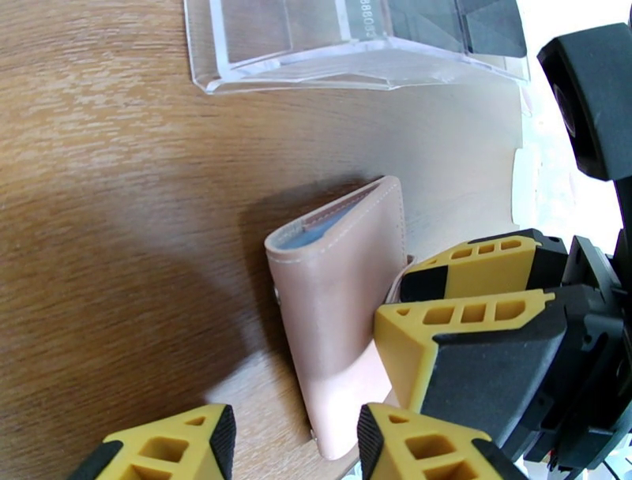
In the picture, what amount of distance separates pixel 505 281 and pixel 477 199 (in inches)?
6.00

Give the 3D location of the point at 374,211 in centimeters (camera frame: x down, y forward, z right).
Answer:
(-1.2, 10.8, 2.4)

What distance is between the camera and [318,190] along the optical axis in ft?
0.356

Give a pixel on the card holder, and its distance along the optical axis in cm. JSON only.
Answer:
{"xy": [343, 316], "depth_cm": 9.9}

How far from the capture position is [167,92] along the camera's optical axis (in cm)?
6.7

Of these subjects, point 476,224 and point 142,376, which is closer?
point 142,376

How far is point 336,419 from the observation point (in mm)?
113

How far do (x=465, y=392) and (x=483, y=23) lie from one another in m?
0.104

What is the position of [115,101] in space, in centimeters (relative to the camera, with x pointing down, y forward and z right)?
(-3.2, 5.8, -4.0)

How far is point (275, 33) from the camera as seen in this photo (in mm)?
83

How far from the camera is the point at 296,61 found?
0.063 meters

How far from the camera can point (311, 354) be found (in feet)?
0.315

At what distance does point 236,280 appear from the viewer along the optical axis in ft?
0.300

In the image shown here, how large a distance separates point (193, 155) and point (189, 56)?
0.026 metres

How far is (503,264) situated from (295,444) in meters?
0.116

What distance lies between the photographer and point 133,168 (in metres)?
0.065

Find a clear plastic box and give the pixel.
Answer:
[317, 55]

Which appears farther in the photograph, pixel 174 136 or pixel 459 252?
pixel 459 252

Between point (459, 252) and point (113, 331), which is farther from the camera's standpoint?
point (459, 252)

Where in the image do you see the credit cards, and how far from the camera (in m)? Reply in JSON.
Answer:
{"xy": [430, 16], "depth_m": 0.067}
